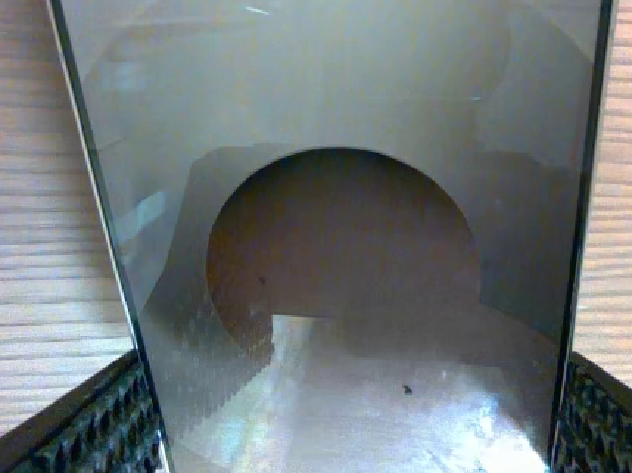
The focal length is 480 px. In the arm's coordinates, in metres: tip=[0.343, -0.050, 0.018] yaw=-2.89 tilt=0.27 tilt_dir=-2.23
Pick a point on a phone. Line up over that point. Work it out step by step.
Phone: at (338, 93)
Spot straight below the gripper: (361, 379)
Error right in the image ~ -0.006 m
Error up in the image ~ 0.055 m
Image right, in the arm's axes = (cos(yaw), sin(yaw)) = (cos(-2.89), sin(-2.89)) = (-0.969, -0.249)
Image up, in the arm's axes = (-sin(yaw), cos(yaw)) = (0.249, -0.969)
Move = error right * image right + error up * image up = -0.006 * (-0.969, -0.249) + 0.055 * (0.249, -0.969) = (0.020, -0.052) m
Goal = tip + move = (0.343, -0.050) + (0.020, -0.052) = (0.363, -0.102) m
Distance to move = sqrt(0.020**2 + (-0.052)**2) = 0.056 m
Already lined up (within 0.02 m)? 0.056 >= 0.02, so no
